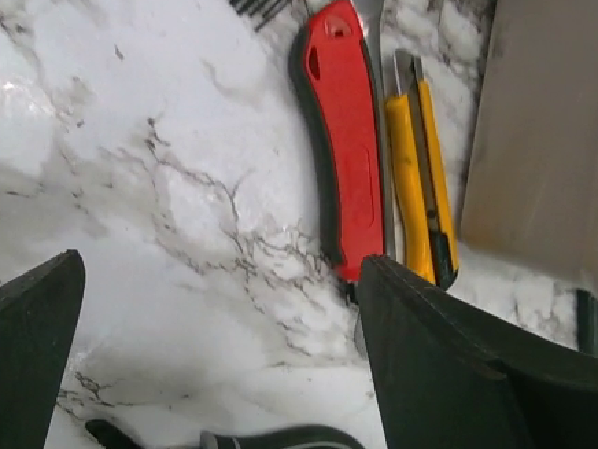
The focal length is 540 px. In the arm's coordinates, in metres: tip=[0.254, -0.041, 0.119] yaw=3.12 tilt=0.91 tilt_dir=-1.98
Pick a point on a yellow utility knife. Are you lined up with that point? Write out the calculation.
Yellow utility knife: pixel (417, 165)
Spot straight below the gripper: (131, 229)
Gap right in the image ≈ 0.155 m
Gap up in the image ≈ 0.029 m
Image right, in the arm's axes = (cos(yaw), sin(yaw)) = (cos(3.12), sin(3.12)) = (-1.000, 0.022)
Image up, in the arm's axes = (-sin(yaw), cos(yaw)) = (-0.022, -1.000)
Move = gap right · image right + gap up · image up = 0.155 · (-1.000, 0.022) + 0.029 · (-0.022, -1.000) = (-0.156, -0.026) m
Target = tip + move = (0.254, -0.041) + (-0.156, -0.026) = (0.098, -0.067) m
Length of the move = √((-0.156)² + (-0.026)²) = 0.158 m
Lined up (within 0.02 m)? 0.158 ≥ 0.02, so no
